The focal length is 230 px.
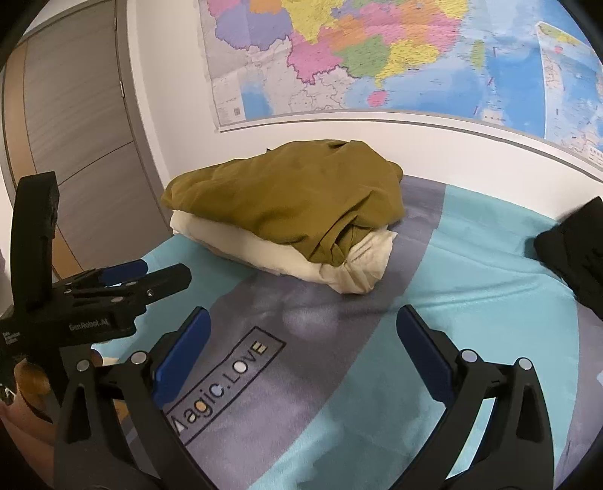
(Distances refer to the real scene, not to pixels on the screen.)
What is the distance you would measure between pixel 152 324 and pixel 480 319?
1.250 feet

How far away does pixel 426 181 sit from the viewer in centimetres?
33.7

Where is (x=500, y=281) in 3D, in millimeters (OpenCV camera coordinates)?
(234, 45, 198)

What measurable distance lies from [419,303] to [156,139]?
1.462 metres

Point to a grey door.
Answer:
(75, 132)

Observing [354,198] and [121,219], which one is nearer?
[354,198]

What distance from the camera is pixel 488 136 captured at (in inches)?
8.98

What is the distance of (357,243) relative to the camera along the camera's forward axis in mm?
235

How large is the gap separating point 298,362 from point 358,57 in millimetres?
438

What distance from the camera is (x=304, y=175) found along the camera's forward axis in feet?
0.767

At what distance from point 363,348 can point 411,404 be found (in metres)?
0.069

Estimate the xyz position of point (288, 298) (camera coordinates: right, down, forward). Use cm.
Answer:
(-1.6, 6.0, 25.0)

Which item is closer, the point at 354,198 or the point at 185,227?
the point at 354,198

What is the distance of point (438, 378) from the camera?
0.064 m

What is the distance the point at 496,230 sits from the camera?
268mm

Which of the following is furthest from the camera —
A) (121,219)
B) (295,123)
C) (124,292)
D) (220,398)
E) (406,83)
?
(121,219)

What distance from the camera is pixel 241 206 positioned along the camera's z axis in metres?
0.239

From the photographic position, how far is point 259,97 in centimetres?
47.2
